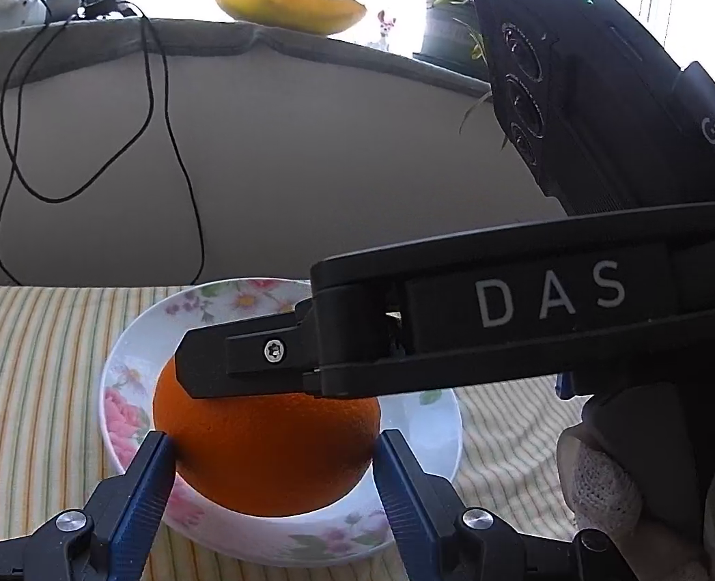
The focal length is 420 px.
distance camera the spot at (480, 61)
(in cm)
48.4
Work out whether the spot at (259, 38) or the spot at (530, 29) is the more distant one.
spot at (259, 38)
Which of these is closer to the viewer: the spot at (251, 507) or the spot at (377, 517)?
spot at (251, 507)
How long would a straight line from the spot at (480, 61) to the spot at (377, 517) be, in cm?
54.0
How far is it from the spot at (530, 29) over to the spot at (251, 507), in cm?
14.8
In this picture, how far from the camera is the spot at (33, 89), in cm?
28.4
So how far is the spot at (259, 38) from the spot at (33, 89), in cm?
23.2
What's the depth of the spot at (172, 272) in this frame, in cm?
47.4
